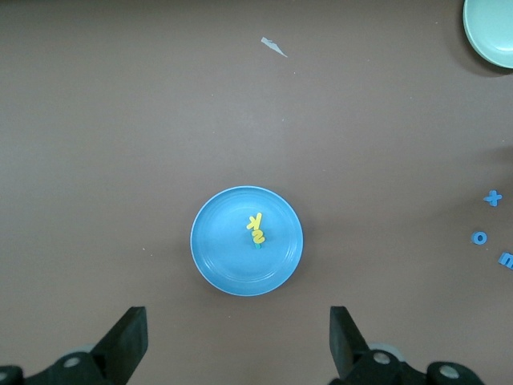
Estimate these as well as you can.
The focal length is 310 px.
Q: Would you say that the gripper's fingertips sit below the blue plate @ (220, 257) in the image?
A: yes
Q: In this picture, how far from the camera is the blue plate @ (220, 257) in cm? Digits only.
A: 56.5
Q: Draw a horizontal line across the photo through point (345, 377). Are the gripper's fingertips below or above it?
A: above
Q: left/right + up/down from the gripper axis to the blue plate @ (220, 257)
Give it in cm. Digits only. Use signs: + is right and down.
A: [-6.0, 8.4]
